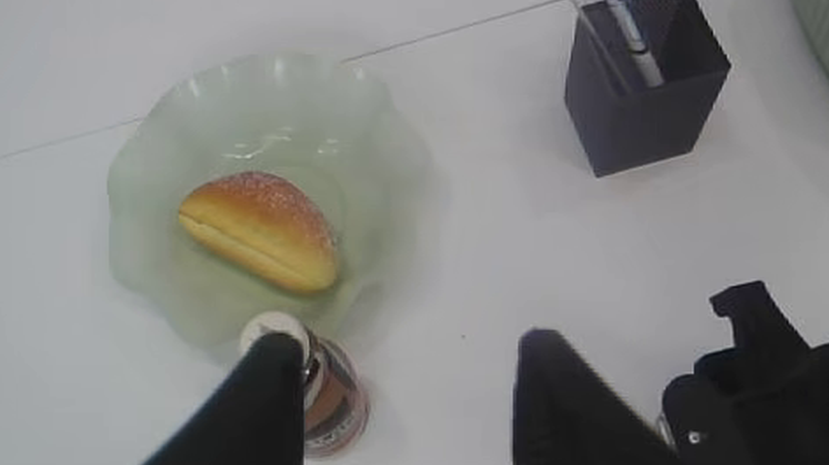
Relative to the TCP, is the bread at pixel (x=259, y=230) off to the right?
No.
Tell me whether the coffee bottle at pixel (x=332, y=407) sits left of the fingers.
Yes.
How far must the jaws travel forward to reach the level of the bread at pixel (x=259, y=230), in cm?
About 39.5 cm.
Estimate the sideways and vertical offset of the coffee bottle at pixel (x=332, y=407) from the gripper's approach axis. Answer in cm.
3.5 cm left, then 21.4 cm down.
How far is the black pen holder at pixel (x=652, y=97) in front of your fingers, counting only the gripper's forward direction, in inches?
About 15.9 in.
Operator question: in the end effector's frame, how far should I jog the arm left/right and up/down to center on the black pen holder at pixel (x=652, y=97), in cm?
15.3 cm right, then 7.6 cm down.
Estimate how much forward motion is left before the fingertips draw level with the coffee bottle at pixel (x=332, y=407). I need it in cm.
About 28.3 cm.
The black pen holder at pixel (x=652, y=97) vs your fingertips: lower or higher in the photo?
Higher.
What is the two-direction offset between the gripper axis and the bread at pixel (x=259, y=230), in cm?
8.9 cm left, then 16.2 cm down.
